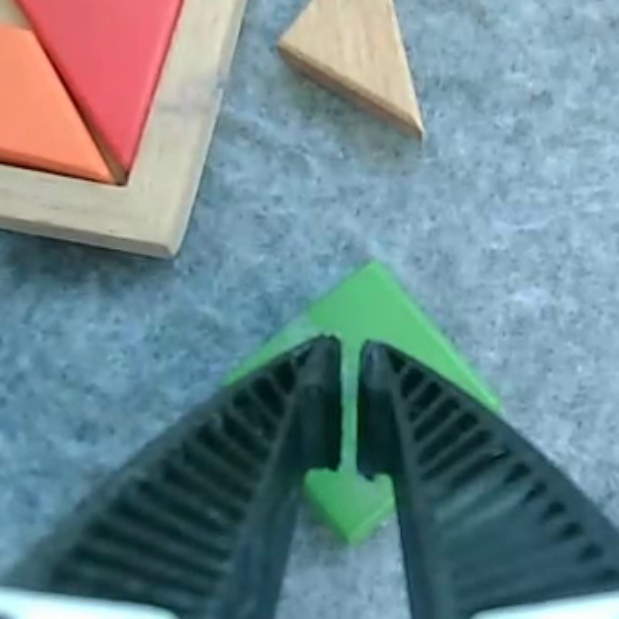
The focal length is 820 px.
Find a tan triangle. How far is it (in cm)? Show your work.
Location: (357, 42)
Endpoints: (284, 59), (399, 31)
Span in pixels = √((399 - 284)² + (59 - 31)²) = 118 px
Real span ≈ 2.3 cm
Depth = focal length · real span / span in pixels = 820 · 2.3 / 118 = 16.0 cm
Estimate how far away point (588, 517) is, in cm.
8.9
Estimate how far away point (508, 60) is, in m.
0.171
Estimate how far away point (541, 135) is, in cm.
16.7
